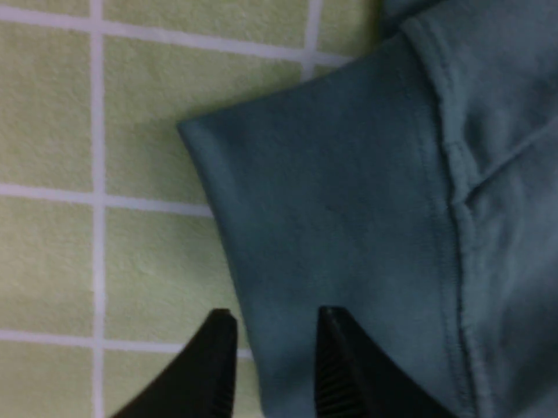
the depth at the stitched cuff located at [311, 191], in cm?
13.3

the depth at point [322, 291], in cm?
14.1

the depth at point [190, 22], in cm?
12.2

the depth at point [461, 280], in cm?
14.0

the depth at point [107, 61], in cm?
12.3

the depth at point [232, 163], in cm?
13.1

